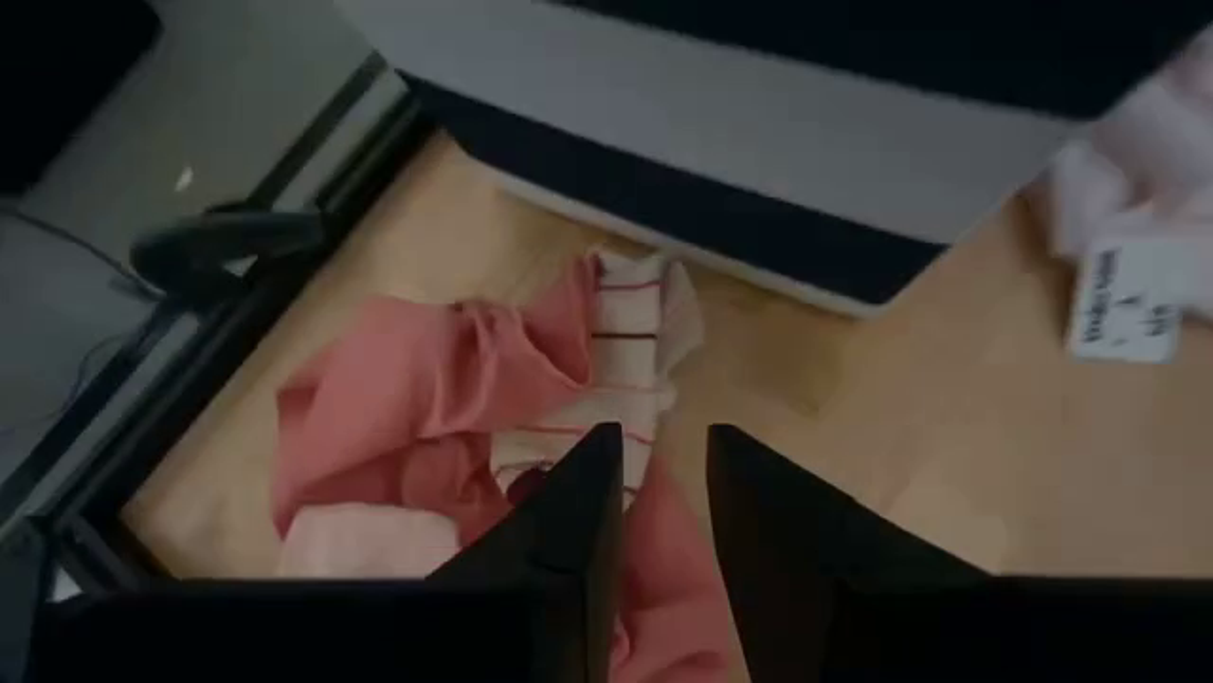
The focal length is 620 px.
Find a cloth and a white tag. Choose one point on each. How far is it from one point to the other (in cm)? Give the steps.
Cloth: at (1126, 181), depth ~ 26.2 cm
White tag: at (1126, 313), depth ~ 25.2 cm
Difference in the image plane ~ 5.8 cm
Depth difference = 26.2 - 25.2 = 1.0 cm
Straight-line distance = sqrt(difference in the image plane**2 + depth difference**2) = sqrt(5.8**2 + 1.0**2) = 5.9 cm
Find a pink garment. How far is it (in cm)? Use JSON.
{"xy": [440, 376], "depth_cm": 25.4}
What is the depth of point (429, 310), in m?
0.266
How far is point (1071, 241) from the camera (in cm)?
26.3
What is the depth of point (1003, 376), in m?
0.259
